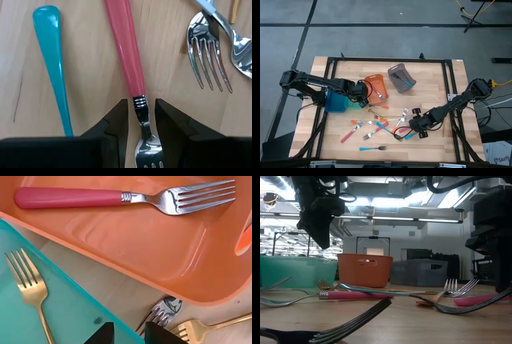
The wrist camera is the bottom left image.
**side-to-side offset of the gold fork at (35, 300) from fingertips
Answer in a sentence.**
The left-right offset of the gold fork at (35, 300) with respect to the end effector is 7.8cm left.

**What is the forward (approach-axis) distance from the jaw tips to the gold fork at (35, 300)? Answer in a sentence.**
Looking down the gripper's axis, the fingertips are behind the gold fork at (35, 300) by 8.9cm.

